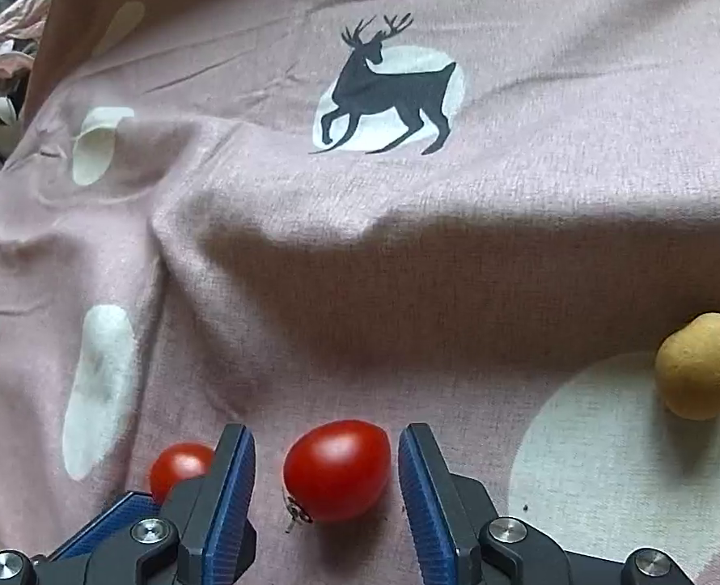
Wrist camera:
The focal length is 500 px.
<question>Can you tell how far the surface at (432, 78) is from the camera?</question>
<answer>0.193 metres</answer>
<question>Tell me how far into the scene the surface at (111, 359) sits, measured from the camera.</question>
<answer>0.160 metres</answer>
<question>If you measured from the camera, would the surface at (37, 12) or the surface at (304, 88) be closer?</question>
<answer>the surface at (304, 88)</answer>
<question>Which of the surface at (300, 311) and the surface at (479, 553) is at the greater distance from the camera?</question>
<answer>the surface at (300, 311)</answer>
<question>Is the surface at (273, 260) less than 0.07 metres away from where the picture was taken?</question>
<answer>no</answer>
